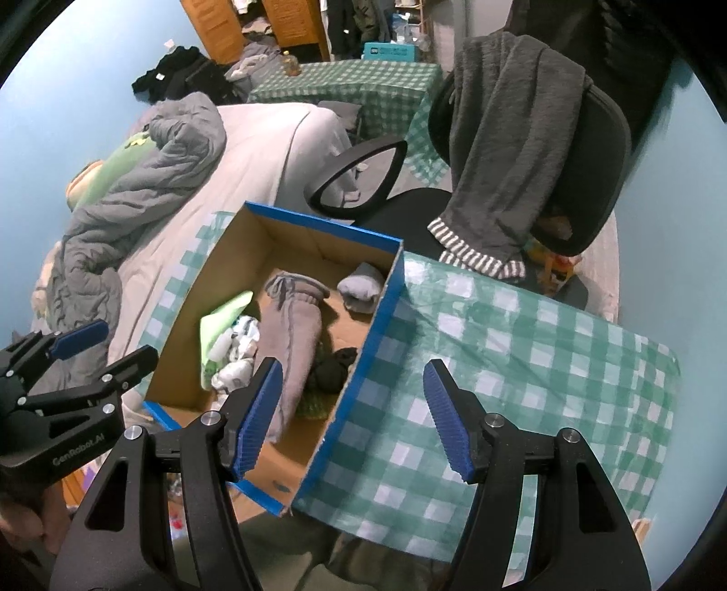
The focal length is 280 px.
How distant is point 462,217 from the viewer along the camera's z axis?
0.624m

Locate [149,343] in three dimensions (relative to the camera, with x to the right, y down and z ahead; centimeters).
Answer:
(-37.3, 9.0, 41.4)

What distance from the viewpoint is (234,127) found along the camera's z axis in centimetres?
106.8

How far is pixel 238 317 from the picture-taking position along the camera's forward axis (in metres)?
0.356

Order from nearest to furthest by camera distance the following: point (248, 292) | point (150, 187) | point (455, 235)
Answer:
point (248, 292), point (455, 235), point (150, 187)

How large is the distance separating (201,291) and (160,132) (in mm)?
1012

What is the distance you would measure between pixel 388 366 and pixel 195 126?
1175 millimetres

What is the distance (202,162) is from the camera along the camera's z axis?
888 mm

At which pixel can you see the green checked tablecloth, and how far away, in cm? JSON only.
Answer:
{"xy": [523, 364], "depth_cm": 30.7}

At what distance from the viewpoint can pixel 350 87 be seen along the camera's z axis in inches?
46.86

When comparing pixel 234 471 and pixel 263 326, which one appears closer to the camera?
pixel 234 471

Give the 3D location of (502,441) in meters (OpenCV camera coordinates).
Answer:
(0.048, 0.046, 0.071)

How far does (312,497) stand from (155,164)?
1.140 meters

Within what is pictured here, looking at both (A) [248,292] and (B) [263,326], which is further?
(A) [248,292]

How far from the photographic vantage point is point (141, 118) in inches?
49.35

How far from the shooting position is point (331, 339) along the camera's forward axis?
0.368 metres

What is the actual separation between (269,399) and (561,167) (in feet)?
1.895

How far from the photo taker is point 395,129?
134.0 centimetres
